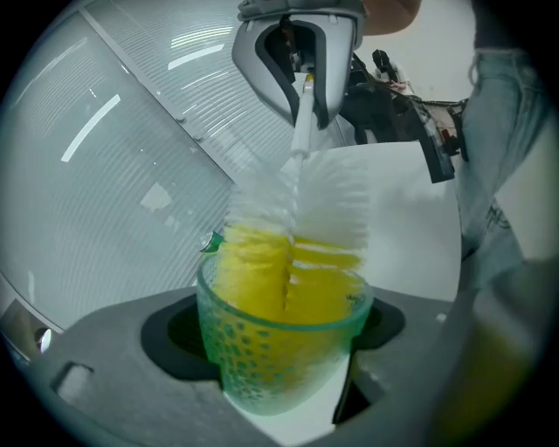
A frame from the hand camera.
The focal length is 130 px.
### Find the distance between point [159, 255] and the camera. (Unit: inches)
About 15.0 in from the camera.

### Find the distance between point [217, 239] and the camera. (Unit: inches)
About 12.4 in from the camera.

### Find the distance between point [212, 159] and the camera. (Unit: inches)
About 17.6 in from the camera.

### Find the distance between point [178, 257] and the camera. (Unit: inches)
About 17.1 in from the camera.

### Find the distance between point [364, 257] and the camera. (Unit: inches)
About 7.5 in from the camera.

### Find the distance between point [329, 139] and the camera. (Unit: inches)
About 38.2 in from the camera.

